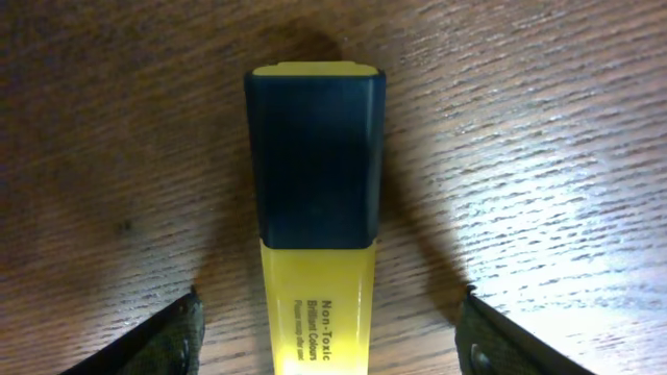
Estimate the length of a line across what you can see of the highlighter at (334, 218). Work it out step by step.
Actual span: about 2.4 cm
Edge pixels: (258, 218), (377, 218)
Span in the image = 377 - 258 = 119 px
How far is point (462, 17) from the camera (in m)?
0.068
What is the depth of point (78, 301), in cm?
9.8
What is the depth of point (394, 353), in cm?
10.4
